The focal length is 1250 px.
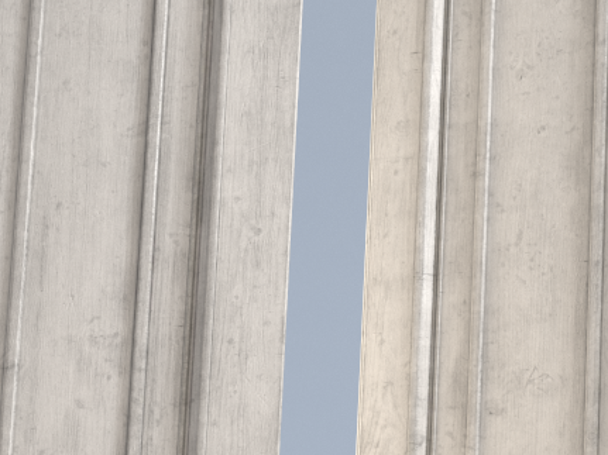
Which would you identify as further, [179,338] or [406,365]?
[406,365]

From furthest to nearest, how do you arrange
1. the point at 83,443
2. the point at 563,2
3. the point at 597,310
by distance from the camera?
the point at 563,2
the point at 597,310
the point at 83,443

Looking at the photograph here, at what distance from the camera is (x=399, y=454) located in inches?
80.2

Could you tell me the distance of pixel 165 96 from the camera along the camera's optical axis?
5.88 ft

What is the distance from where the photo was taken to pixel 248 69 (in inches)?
70.1

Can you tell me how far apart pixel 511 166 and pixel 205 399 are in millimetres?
696

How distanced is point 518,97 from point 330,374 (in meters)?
40.9

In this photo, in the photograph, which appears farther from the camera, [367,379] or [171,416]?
[367,379]

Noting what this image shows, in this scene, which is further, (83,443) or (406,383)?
(406,383)

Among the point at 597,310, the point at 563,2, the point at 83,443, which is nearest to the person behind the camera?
the point at 83,443

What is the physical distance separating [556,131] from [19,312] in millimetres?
907

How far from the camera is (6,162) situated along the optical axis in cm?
177

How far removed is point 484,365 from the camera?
204 cm

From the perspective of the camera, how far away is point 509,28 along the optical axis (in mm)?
2137

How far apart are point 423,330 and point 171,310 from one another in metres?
0.51

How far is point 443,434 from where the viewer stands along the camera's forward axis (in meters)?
2.04

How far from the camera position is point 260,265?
173 cm

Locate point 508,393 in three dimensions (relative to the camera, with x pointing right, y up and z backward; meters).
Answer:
(0.32, -0.26, -2.01)

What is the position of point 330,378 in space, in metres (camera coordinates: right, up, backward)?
(0.92, -5.14, -42.71)

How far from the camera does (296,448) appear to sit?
140 feet

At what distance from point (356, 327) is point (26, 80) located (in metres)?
41.2

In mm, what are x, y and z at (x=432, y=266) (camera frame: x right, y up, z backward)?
(209, -67, -2098)

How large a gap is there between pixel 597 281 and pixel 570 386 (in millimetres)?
167
